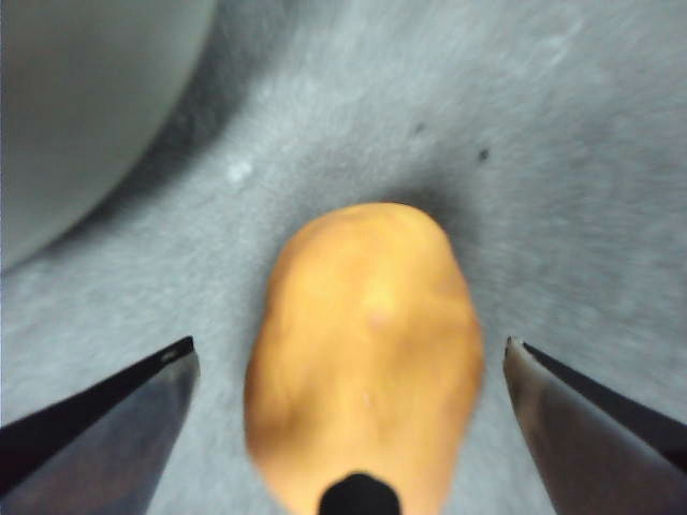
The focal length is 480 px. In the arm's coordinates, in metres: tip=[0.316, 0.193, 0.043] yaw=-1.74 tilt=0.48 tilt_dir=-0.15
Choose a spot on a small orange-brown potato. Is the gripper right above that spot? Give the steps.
Small orange-brown potato: pixel (363, 378)
Where the gripper would land: (351, 349)
Gap right in the picture ≈ 0.003 m
Gap up in the picture ≈ -0.004 m
Picture right, in the arm's axes = (cos(yaw), sin(yaw)) = (cos(-1.74), sin(-1.74)) = (-0.168, -0.986)
Picture up, in the arm's axes = (-sin(yaw), cos(yaw)) = (0.986, -0.168)
Move = gap right * picture right + gap up * picture up = 0.003 * (-0.168, -0.986) + (-0.004) * (0.986, -0.168) = (-0.004, -0.002) m
New position = tip + move = (0.316, 0.193) + (-0.004, -0.002) = (0.312, 0.191) m
Length of the move = sqrt((-0.004)^2 + (-0.002)^2) = 0.004 m
Lined up (within 0.02 m)? 0.004 < 0.02, so yes
